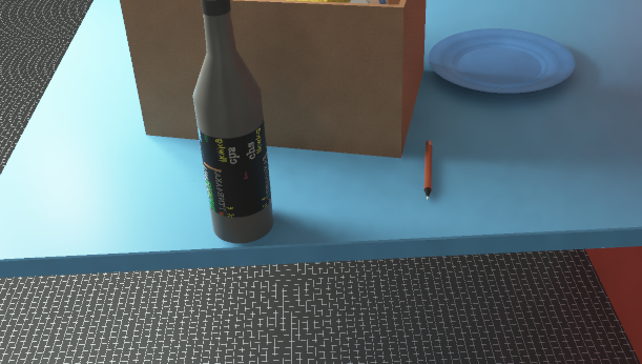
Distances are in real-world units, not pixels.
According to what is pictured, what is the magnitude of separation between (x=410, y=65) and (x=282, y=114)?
189mm

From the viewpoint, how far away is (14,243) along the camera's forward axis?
956 mm

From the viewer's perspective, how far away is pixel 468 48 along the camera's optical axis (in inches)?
51.94

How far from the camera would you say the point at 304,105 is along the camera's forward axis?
105.9 cm

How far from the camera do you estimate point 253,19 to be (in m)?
1.000

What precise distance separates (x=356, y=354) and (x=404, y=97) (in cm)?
86.8

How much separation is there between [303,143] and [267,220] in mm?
187

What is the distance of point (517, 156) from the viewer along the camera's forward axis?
41.95 inches

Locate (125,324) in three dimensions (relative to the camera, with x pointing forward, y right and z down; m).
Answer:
(1.851, -0.465, 0.339)

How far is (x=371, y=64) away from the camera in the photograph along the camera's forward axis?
1.000m

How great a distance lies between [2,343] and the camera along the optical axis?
1.816 m

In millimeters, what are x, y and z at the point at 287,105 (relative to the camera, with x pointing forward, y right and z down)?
(1065, -46, -104)

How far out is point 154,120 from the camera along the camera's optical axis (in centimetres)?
113.2

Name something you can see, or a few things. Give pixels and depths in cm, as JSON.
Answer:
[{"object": "bottle", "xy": [231, 132], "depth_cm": 84.8}, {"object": "plate", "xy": [501, 60], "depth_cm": 128.5}, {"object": "pen", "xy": [428, 168], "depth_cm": 103.4}]

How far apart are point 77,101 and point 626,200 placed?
0.829 metres
